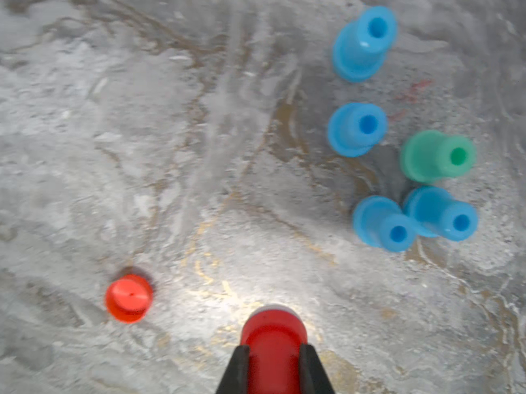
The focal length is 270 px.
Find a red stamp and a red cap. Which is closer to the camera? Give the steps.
Red stamp: pixel (273, 373), depth ≈ 8.0 cm
Red cap: pixel (129, 298), depth ≈ 16.7 cm
Compare the depths: 8.0 < 16.7
Answer: red stamp
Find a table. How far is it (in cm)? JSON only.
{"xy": [68, 178], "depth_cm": 15.9}
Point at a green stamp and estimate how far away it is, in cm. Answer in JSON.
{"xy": [435, 156], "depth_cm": 12.4}
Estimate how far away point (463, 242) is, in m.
0.164
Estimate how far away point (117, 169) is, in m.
0.158
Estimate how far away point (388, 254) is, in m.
0.165
